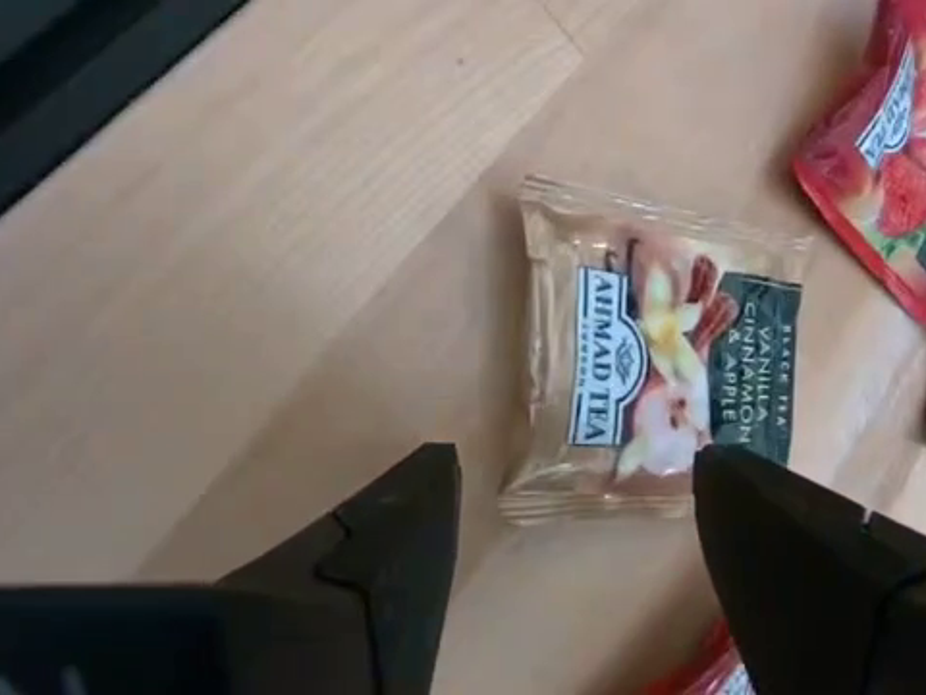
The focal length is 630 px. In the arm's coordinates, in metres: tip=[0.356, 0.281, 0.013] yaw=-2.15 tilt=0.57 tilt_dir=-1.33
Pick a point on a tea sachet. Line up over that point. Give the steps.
Tea sachet: at (658, 377)
Going straight down, the gripper lands at: (540, 448)
Offset right in the picture ≈ 0.027 m
Offset up in the picture ≈ 0.014 m
Picture right, in the arm's axes = (cos(yaw), sin(yaw)) = (cos(-2.15), sin(-2.15)) = (-0.547, -0.837)
Picture up, in the arm's axes = (-sin(yaw), cos(yaw)) = (0.837, -0.547)
Move = offset right × picture right + offset up × picture up = 0.027 × (-0.547, -0.837) + 0.014 × (0.837, -0.547) = (-0.003, -0.030) m
Target = tip + move = (0.356, 0.281) + (-0.003, -0.030) = (0.353, 0.251) m
Distance to move = √((-0.003)² + (-0.030)²) = 0.030 m
Lined up already (within 0.02 m)? 0.030 ≥ 0.02, so no
